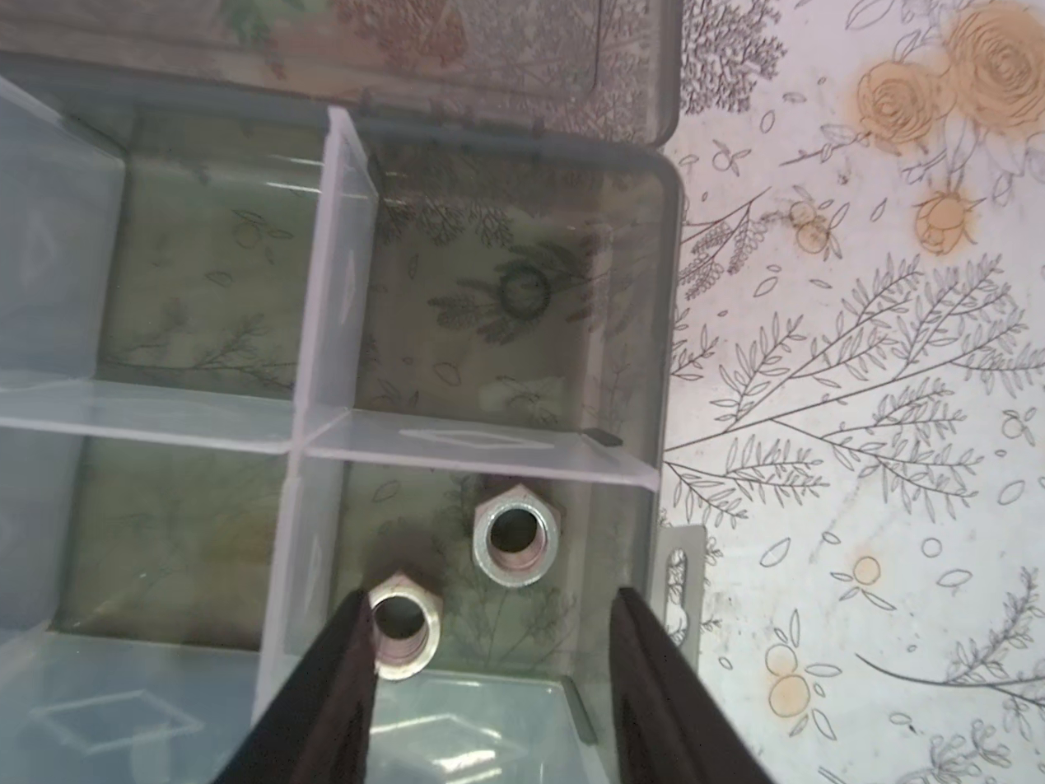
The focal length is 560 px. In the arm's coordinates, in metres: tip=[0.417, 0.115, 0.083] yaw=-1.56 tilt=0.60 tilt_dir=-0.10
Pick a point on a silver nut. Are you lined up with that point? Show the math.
Silver nut: pixel (515, 519)
Going straight down, the gripper lands at: (480, 543)
Gap right in the picture: about 0.011 m
Gap up in the picture: about 0.003 m
Picture right, in the arm's axes = (cos(yaw), sin(yaw)) = (cos(-1.56), sin(-1.56)) = (0.011, -1.000)
Picture up, in the arm's axes = (-sin(yaw), cos(yaw)) = (1.000, 0.011)
Move = gap right * picture right + gap up * picture up = 0.011 * (0.011, -1.000) + 0.003 * (1.000, 0.011) = (0.003, -0.011) m
Target = tip + move = (0.417, 0.115) + (0.003, -0.011) = (0.420, 0.104) m
Distance to move = sqrt(0.003^2 + (-0.011)^2) = 0.011 m
Lined up (within 0.02 m)? 0.011 < 0.02, so yes
